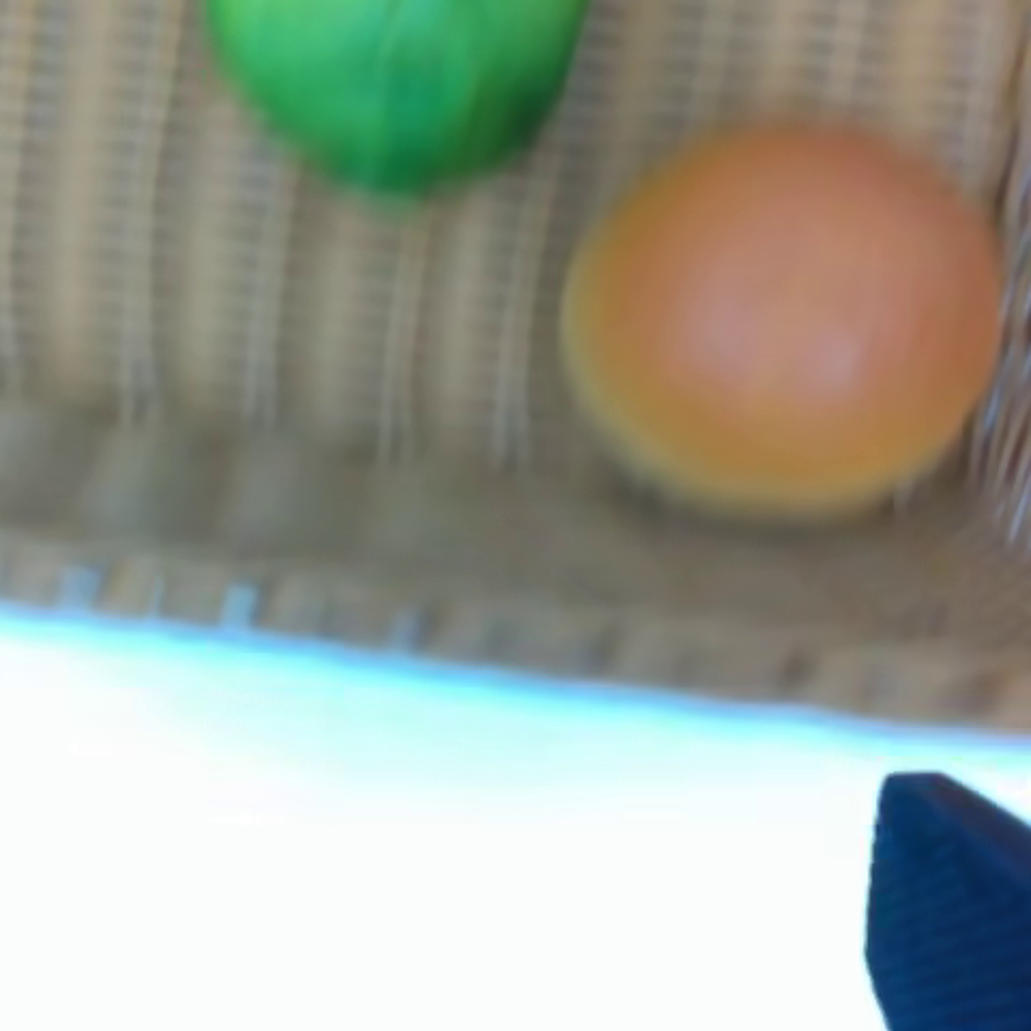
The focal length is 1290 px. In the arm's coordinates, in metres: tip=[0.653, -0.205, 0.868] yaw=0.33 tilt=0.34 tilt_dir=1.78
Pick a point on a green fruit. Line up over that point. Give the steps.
Green fruit: at (402, 95)
Spot straight below the gripper: (333, 645)
Offset right in the image ≈ 0.009 m
Offset up in the image ≈ 0.090 m
Image right, in the arm's axes = (cos(yaw), sin(yaw)) = (cos(0.33), sin(0.33)) = (0.946, 0.324)
Image up, in the arm's axes = (-sin(yaw), cos(yaw)) = (-0.324, 0.946)
Move = offset right · image right + offset up · image up = 0.009 · (0.946, 0.324) + 0.090 · (-0.324, 0.946) = (-0.021, 0.088) m
Target = tip + move = (0.653, -0.205) + (-0.021, 0.088) = (0.632, -0.117) m
Distance to move = √((-0.021)² + 0.088²) = 0.090 m
Lined up already (within 0.02 m)? 0.090 ≥ 0.02, so no
